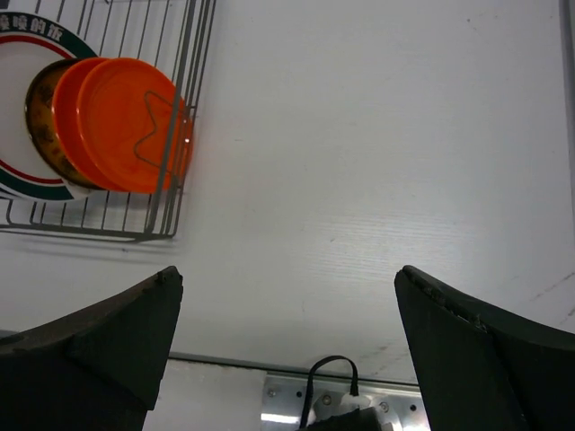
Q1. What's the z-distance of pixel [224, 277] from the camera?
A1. 42.6 cm

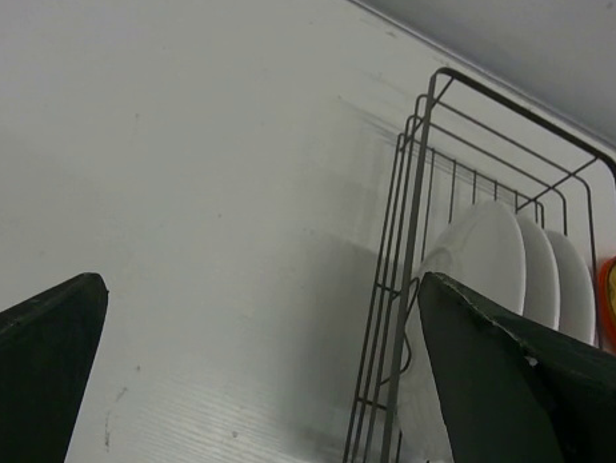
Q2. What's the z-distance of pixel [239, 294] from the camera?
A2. 44.1 cm

